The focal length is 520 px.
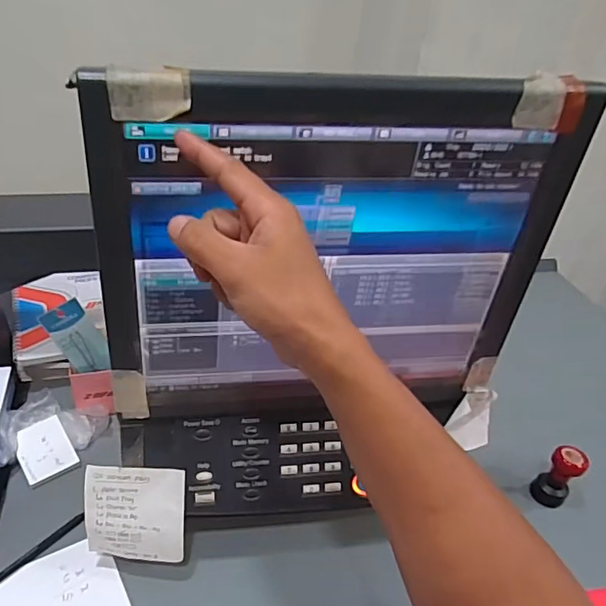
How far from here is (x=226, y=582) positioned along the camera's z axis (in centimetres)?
49.2

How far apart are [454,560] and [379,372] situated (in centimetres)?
10.4

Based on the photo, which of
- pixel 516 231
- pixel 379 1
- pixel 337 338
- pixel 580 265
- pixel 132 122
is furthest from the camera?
pixel 580 265

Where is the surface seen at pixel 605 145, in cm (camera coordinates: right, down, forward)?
(96.9, -50.4, 186.8)

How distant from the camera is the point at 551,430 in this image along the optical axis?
1.109 m

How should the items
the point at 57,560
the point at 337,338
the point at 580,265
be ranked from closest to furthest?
the point at 337,338, the point at 57,560, the point at 580,265

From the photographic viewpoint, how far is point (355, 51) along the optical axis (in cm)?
121.6

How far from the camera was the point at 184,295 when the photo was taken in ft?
1.307

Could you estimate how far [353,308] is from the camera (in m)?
0.443

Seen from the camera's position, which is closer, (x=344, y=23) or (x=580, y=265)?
(x=344, y=23)

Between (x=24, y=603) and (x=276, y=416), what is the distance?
0.300 metres

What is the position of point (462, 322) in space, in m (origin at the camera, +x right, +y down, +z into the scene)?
(0.139, 0.019, 0.481)

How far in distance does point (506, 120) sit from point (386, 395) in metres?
0.220

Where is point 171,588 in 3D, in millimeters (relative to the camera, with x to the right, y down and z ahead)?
(-130, 284, 483)

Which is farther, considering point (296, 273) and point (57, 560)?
point (57, 560)

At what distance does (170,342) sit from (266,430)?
0.136 meters

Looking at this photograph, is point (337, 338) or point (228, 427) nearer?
point (337, 338)

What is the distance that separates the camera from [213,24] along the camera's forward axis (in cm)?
121.8

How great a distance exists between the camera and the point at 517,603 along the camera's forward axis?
0.871 ft

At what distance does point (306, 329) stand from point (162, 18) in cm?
116.1

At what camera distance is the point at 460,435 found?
54.5 cm

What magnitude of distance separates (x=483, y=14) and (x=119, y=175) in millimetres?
1028

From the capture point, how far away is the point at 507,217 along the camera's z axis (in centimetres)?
43.3
